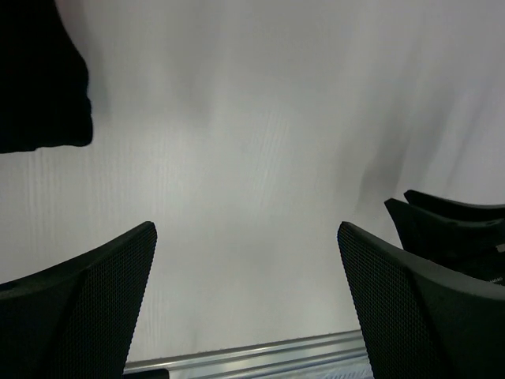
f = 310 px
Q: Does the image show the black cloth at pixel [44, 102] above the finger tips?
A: Yes.
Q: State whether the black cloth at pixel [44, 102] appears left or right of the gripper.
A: My answer: left.
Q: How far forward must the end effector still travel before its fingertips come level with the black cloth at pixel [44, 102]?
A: 12 centimeters along the approach axis.
